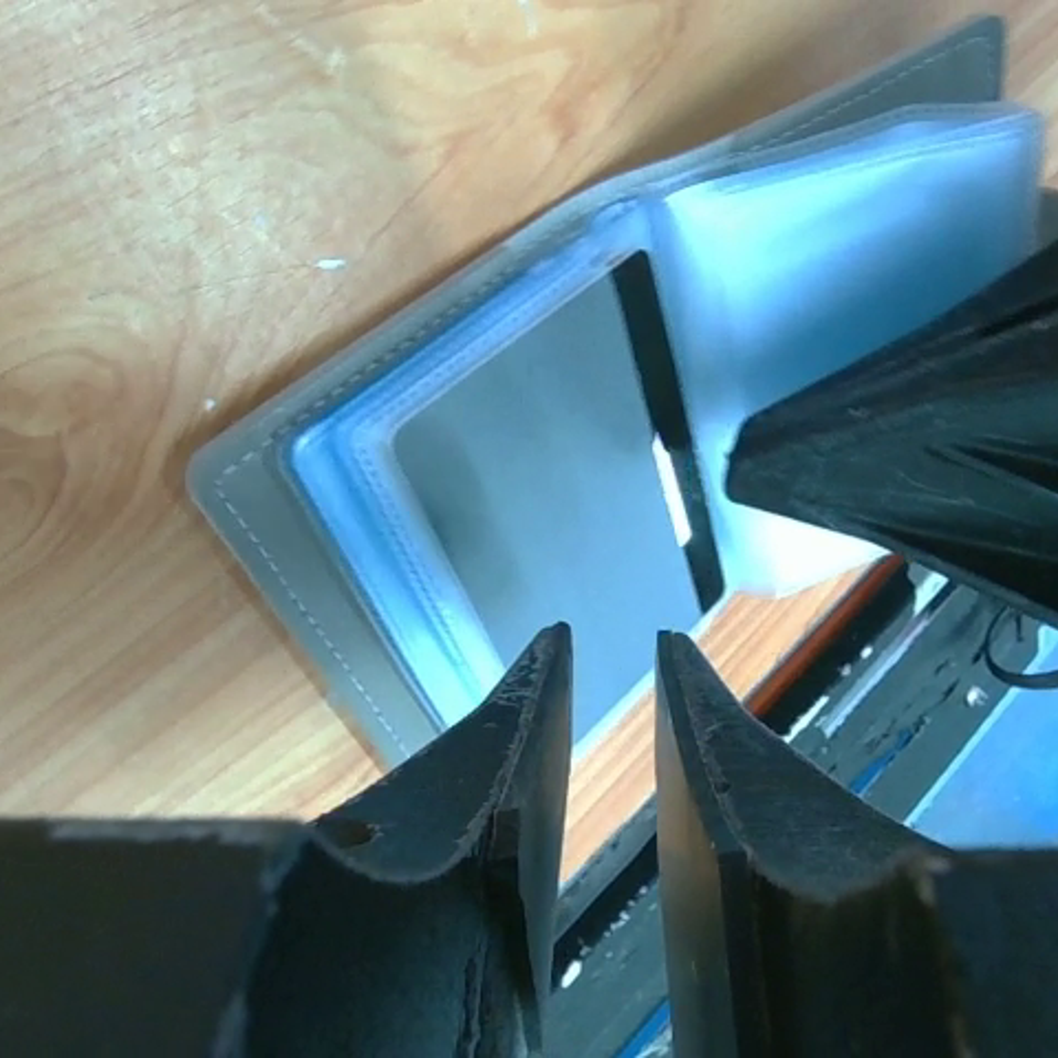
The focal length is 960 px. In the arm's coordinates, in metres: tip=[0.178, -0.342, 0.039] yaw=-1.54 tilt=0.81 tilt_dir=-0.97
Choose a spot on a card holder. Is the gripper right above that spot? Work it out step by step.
Card holder: at (463, 494)
Spot straight below the gripper: (528, 594)
Error right in the picture ≈ -0.012 m
Error up in the picture ≈ 0.023 m
Picture right, in the arm's axes = (cos(yaw), sin(yaw)) = (cos(-1.54), sin(-1.54)) = (0.031, -1.000)
Picture up, in the arm's axes = (-sin(yaw), cos(yaw)) = (1.000, 0.031)
Move = error right · picture right + error up · picture up = -0.012 · (0.031, -1.000) + 0.023 · (1.000, 0.031) = (0.023, 0.013) m
New position = tip + move = (0.178, -0.342) + (0.023, 0.013) = (0.201, -0.329) m
Distance to move = √(0.023² + 0.013²) = 0.026 m
Lined up (within 0.02 m)? 0.026 ≥ 0.02, so no
